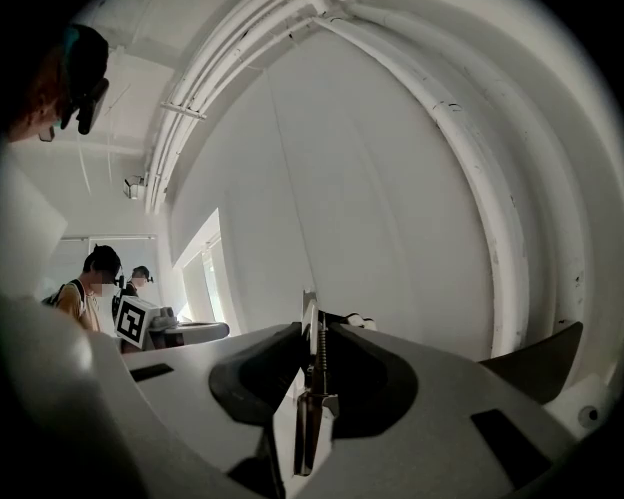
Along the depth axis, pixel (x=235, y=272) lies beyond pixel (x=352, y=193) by 0.274 m.
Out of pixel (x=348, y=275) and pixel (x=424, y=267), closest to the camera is pixel (x=424, y=267).
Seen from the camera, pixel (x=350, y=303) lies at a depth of 0.442 m.
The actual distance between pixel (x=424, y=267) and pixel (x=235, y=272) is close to 0.775 m.
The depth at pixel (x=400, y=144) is 0.358 m.
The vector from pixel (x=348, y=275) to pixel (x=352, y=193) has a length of 0.249 m.
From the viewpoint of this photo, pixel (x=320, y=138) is 0.473 m away.
